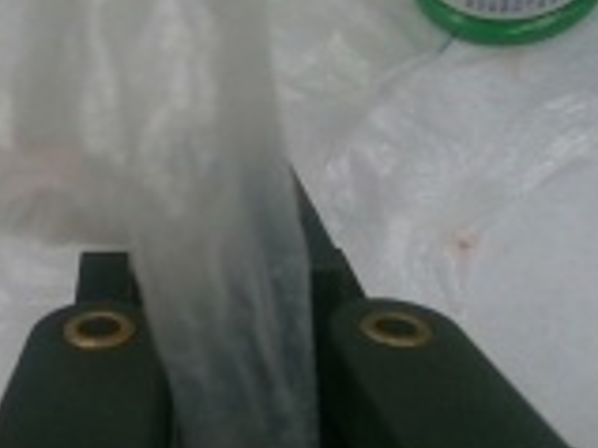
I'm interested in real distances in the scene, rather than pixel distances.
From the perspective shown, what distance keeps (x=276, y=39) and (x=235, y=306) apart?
113mm

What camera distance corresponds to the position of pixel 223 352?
0.082 meters

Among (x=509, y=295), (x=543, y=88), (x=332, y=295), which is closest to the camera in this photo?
(x=332, y=295)

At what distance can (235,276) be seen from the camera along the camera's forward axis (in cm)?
8.5

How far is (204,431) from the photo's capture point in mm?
80

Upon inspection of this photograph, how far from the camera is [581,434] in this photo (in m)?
0.138

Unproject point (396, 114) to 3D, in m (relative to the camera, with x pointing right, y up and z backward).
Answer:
(0.019, 0.022, -0.173)

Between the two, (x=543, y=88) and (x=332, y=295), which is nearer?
(x=332, y=295)

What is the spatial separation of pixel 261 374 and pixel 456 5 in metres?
0.120

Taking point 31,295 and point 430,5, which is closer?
point 31,295

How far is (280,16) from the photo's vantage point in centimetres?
18.9

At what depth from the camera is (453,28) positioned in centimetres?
18.0

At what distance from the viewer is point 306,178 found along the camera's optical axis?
6.57 inches

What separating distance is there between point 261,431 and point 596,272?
9.0 centimetres

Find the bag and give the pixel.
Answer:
[77,50]

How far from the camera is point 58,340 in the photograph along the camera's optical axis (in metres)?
0.078

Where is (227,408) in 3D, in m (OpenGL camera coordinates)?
(-0.007, -0.018, -0.080)

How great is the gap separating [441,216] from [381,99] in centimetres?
3.0
